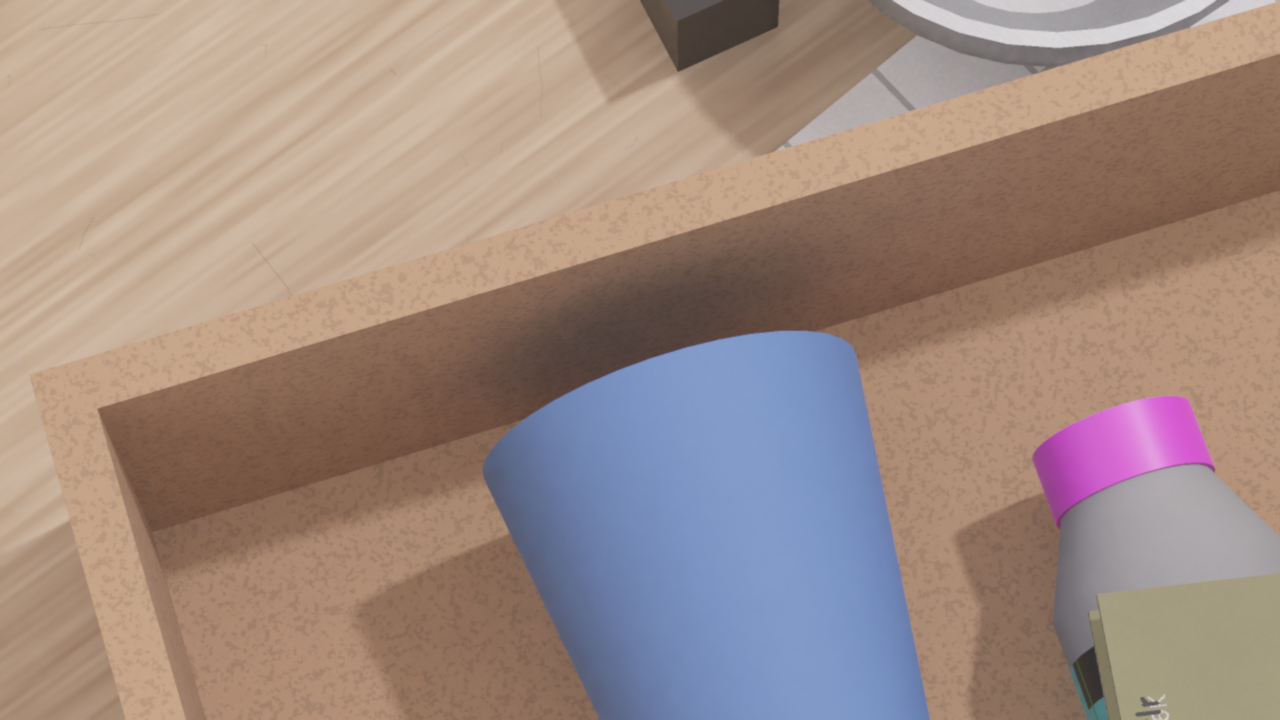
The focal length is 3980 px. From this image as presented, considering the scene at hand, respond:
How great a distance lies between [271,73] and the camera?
0.769 metres

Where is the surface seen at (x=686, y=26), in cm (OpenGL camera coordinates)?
(0.9, 6.3, -74.9)

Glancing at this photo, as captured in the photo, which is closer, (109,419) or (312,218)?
(109,419)

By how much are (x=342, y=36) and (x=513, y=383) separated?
0.091 metres

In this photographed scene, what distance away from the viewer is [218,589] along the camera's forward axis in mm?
730

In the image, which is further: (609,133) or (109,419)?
(609,133)

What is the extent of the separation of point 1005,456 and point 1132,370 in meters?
0.029

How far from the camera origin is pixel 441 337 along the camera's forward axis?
686mm

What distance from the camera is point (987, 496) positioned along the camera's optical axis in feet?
2.409

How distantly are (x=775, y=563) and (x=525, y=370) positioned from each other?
74mm

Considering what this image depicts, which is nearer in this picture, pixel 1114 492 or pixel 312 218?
pixel 1114 492

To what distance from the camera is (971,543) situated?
2.399 feet

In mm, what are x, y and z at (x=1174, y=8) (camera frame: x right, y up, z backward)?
(97, 64, -722)

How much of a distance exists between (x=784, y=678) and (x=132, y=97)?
193 mm

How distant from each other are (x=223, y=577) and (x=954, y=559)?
134 millimetres

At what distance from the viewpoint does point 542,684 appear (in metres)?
0.724

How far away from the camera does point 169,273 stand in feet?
2.479

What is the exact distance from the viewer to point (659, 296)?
27.59 inches

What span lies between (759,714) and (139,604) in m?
0.104

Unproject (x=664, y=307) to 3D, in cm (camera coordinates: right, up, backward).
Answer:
(0.4, 0.9, -70.7)

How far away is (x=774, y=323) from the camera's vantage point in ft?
2.407
